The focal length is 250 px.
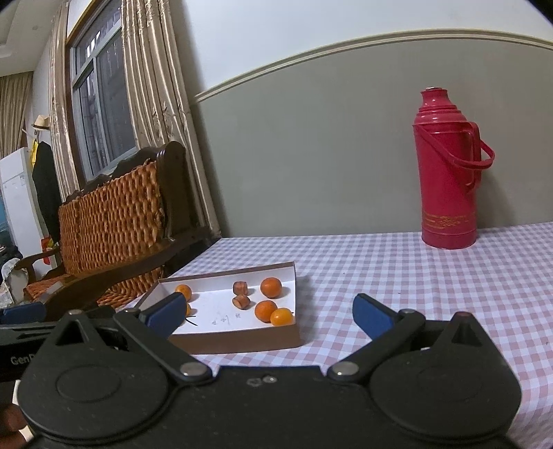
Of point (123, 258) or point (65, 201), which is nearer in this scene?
point (123, 258)

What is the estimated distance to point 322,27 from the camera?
57.6cm

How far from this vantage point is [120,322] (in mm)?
74

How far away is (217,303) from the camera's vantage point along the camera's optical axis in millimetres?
510

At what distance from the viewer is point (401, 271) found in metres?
0.475

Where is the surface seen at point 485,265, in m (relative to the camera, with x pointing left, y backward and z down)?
(-0.438, -0.387, 0.063)

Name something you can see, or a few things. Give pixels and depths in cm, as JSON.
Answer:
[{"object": "pink checked cloth", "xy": [415, 276], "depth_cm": 44.1}, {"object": "tall red thermos", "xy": [449, 169], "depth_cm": 43.7}]

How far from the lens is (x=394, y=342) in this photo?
0.067m

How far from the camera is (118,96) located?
1240 mm

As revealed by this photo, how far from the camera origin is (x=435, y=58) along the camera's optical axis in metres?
0.454

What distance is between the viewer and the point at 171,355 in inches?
2.40

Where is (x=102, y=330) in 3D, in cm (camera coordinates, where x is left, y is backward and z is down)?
(6.1, -7.4, 3.5)

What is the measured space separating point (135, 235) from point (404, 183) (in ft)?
3.126

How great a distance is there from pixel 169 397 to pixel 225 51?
3.278 feet

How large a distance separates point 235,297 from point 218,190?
0.563 meters

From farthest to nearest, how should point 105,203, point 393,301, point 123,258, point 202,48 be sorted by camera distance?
point 105,203, point 123,258, point 202,48, point 393,301

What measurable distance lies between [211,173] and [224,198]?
0.358 feet

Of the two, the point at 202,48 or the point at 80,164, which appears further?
the point at 80,164
